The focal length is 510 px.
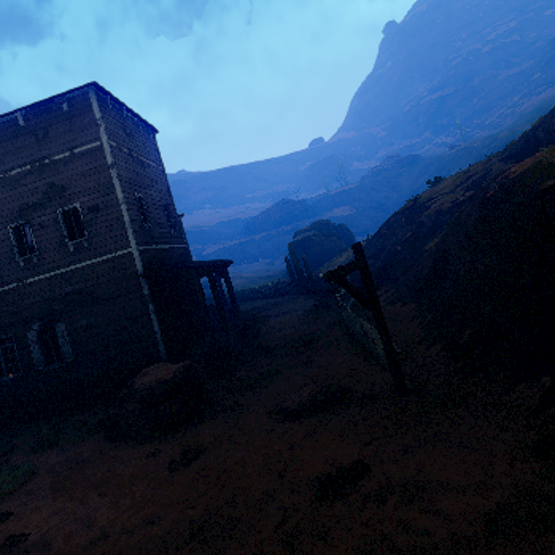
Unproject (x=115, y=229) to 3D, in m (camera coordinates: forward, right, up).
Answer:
(17.33, -5.75, 1.69)

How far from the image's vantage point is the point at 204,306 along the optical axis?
17.3 m

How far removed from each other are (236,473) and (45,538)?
3400mm

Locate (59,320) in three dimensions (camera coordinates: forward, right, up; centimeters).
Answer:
(1768, -783, -153)

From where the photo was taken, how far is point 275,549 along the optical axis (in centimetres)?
689

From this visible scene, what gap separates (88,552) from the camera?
7.98m

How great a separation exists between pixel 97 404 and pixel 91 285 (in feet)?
13.8

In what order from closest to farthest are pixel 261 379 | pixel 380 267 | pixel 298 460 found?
pixel 298 460 → pixel 261 379 → pixel 380 267

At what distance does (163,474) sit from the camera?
10265 millimetres

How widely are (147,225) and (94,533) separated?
1220 centimetres

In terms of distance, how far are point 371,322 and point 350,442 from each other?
976 centimetres

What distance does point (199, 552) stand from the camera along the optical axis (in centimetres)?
727

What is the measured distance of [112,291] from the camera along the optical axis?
57.4ft

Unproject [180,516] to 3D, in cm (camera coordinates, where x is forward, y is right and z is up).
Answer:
(840, -158, -372)

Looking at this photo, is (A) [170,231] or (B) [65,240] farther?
(A) [170,231]

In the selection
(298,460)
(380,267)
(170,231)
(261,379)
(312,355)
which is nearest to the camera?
(298,460)

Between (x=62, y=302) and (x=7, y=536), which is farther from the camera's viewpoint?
(x=62, y=302)

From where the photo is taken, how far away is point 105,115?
17.8 m

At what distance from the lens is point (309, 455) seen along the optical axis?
357 inches

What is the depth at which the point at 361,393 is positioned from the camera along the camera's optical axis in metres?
11.7

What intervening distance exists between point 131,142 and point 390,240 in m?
16.4

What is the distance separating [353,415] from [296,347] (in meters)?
8.47

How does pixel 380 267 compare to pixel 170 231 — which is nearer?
pixel 170 231
